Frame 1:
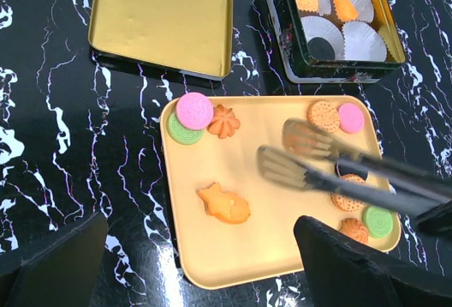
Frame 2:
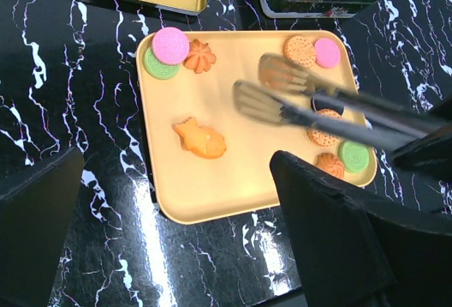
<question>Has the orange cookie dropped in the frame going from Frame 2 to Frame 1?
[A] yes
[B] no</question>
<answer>A</answer>
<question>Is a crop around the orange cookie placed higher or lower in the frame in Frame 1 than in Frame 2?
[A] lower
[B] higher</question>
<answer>A</answer>
